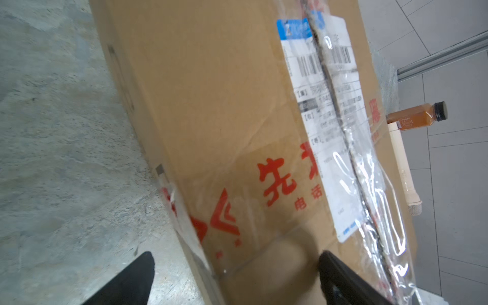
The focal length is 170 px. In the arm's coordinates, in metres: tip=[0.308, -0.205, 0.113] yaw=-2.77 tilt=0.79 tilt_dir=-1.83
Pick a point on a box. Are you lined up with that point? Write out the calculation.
Box: at (195, 59)
Where the gripper would land, going straight down: (234, 261)
Gap right in the picture: about -0.032 m
Gap up in the picture: about 0.089 m
Picture right, in the arm's axes = (cos(yaw), sin(yaw)) = (cos(-2.77), sin(-2.77)) = (-0.932, -0.363)
Picture up, in the arm's axes = (-sin(yaw), cos(yaw)) = (0.363, -0.932)
Move = gap right * picture right + gap up * picture up = -0.032 * (-0.932, -0.363) + 0.089 * (0.363, -0.932) = (0.062, -0.071) m
Target = tip + move = (0.308, -0.205) + (0.062, -0.071) = (0.370, -0.276) m
Distance to move = sqrt(0.062^2 + (-0.071)^2) = 0.094 m
Lined up (within 0.02 m)? 0.094 >= 0.02, so no
